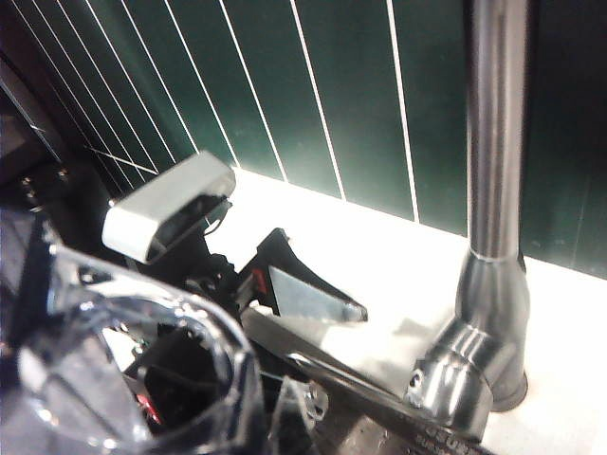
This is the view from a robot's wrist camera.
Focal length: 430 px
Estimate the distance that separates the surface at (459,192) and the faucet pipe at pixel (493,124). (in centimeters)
approx. 15.6 cm
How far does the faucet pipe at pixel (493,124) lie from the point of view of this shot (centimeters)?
approx. 16.4 cm
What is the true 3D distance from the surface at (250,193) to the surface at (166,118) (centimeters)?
approx. 15.5 cm
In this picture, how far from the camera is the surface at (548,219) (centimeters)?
approx. 28.0 cm
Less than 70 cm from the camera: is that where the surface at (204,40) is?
yes
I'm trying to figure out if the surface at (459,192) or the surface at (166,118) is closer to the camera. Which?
the surface at (459,192)
